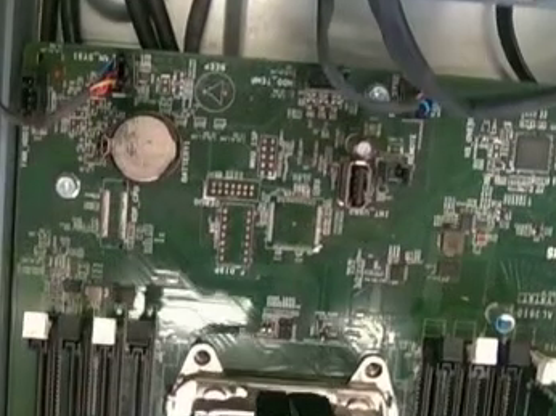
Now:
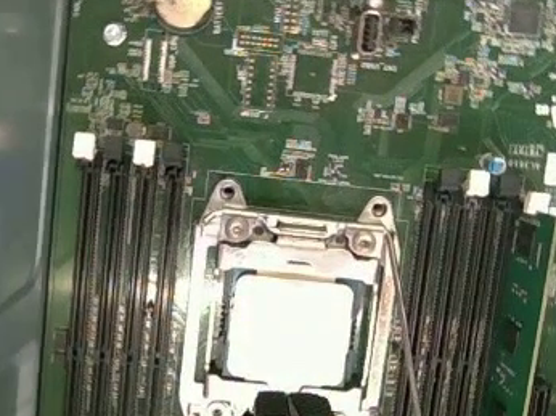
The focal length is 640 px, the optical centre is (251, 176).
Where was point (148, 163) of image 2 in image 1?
[109, 341]
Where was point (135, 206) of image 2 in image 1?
[99, 377]
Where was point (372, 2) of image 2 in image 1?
[359, 149]
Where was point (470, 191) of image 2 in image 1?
[475, 360]
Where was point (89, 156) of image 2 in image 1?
[42, 335]
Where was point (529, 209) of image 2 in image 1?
[543, 378]
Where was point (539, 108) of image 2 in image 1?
[550, 252]
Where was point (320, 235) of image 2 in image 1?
hidden
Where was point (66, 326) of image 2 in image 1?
out of view
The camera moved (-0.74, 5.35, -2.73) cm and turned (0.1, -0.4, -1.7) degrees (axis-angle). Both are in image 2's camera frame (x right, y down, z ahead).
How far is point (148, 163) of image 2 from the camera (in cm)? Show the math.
In image 1: (109, 341)
Lens distortion: small
Corrected for the turn = (109, 341) rotated by (-0.1, 0.4, 1.7) degrees = (109, 338)
Parallax in y = 338 - 163 = 175 px
Pixels from centre = 338 - 176 = 162 px
Depth = (focal length * move down - pixels from centre * move ahead) / parallax = (640 * 5.35 - 162 * (-2.73)) / 175 = (3424 - (-442.26)) / 175 = 3866.26 / 175 = 22.1 cm
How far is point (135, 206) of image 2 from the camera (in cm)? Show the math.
In image 1: (99, 377)
Lens distortion: small
Corrected for the turn = (99, 377) rotated by (-0.1, 0.4, 1.7) degrees = (98, 373)
Parallax in y = 373 - 206 = 167 px
Pixels from centre = 373 - 176 = 197 px
Depth = (focal length * move down - pixels from centre * move ahead) / parallax = (640 * 5.35 - 197 * (-2.73)) / 167 = (3424 - (-537.81)) / 167 = 3961.81 / 167 = 23.7 cm
